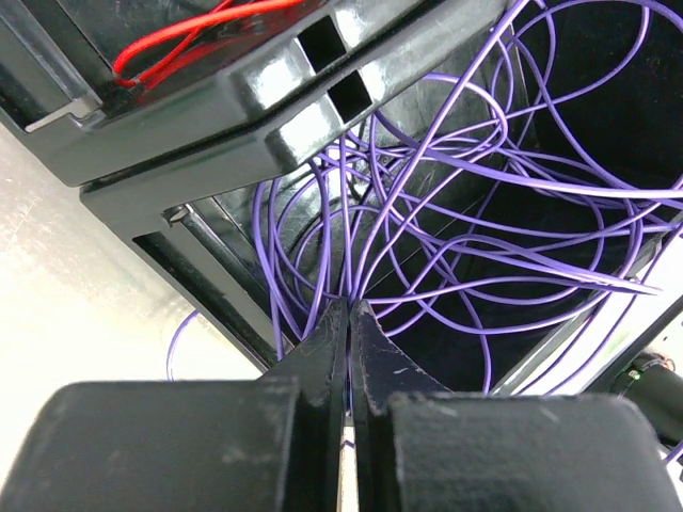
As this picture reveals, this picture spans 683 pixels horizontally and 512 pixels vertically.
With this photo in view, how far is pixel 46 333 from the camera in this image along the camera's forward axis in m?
0.139

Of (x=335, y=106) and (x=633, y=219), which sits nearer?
(x=335, y=106)

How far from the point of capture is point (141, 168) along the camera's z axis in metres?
0.087

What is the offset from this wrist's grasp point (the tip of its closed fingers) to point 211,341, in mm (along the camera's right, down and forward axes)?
(-56, 15, 20)

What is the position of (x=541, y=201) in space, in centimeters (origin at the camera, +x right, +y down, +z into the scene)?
(9.0, -2.6, 19.2)

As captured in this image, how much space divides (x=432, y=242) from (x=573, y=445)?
14.5cm

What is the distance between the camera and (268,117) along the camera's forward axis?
0.070 m

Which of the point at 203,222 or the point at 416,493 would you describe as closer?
the point at 416,493

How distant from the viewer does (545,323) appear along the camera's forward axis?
0.143 meters

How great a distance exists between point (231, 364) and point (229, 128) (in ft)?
0.423

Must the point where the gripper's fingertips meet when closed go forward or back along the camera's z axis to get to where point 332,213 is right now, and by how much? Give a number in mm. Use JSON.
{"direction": "forward", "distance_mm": 19}

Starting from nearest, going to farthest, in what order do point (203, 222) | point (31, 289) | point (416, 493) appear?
point (416, 493) → point (203, 222) → point (31, 289)

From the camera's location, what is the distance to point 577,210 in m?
0.179

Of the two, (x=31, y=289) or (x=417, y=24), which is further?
(x=31, y=289)

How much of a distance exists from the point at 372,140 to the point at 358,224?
35mm

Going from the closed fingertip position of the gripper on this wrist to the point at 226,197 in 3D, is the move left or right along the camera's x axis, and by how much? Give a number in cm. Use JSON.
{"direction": "left", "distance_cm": 4.4}

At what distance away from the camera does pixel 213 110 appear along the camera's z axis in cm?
7.0

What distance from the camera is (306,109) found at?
0.230 ft

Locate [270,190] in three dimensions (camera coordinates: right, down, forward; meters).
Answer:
(-0.028, -0.024, 0.152)

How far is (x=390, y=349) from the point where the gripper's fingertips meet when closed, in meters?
0.051

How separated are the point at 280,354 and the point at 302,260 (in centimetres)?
5.4

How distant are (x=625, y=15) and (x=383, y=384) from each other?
15.9cm

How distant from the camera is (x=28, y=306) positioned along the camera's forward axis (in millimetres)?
133

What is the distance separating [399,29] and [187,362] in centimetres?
14.5

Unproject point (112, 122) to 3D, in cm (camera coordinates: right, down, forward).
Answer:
(-4.5, -2.6, 8.0)

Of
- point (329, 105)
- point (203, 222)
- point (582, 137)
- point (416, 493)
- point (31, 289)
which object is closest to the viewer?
point (416, 493)

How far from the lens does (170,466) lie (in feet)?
0.099
